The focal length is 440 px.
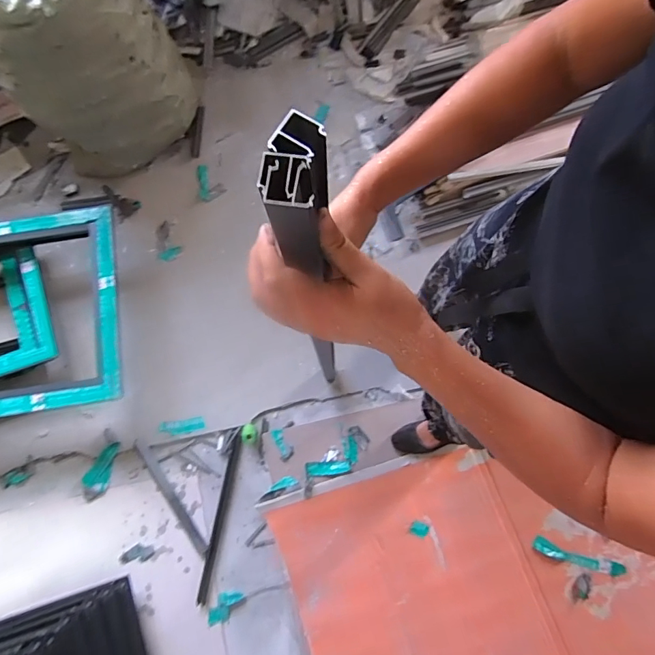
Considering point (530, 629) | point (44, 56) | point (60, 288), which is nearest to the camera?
point (44, 56)

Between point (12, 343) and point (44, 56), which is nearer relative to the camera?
point (44, 56)

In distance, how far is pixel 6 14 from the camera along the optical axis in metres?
0.950

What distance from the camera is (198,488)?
1.328m

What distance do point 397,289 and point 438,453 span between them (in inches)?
44.85

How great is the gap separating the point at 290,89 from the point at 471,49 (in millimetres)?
678

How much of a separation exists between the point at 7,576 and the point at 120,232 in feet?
3.667

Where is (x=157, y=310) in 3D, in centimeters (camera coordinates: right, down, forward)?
(-58.0, -5.7, 147.7)

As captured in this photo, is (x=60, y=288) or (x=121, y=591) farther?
(x=60, y=288)

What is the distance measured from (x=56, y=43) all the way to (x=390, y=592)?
170.3cm

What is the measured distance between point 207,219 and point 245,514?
99.0cm

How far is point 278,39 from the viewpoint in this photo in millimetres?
1700

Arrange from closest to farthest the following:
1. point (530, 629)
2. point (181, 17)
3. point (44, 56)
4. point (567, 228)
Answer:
point (567, 228), point (44, 56), point (530, 629), point (181, 17)

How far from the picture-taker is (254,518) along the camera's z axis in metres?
1.309

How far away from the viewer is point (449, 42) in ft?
5.434

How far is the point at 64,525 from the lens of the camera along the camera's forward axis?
1.284m

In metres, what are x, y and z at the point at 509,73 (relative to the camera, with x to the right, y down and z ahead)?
(0.160, -0.224, 0.392)

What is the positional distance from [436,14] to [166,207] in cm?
123.7

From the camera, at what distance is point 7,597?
4.041ft

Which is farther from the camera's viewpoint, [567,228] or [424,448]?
[424,448]

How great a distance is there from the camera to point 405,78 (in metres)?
1.627

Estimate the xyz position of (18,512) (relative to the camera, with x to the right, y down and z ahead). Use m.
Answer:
(-0.939, 0.560, 1.300)

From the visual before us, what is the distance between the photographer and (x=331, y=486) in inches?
51.88
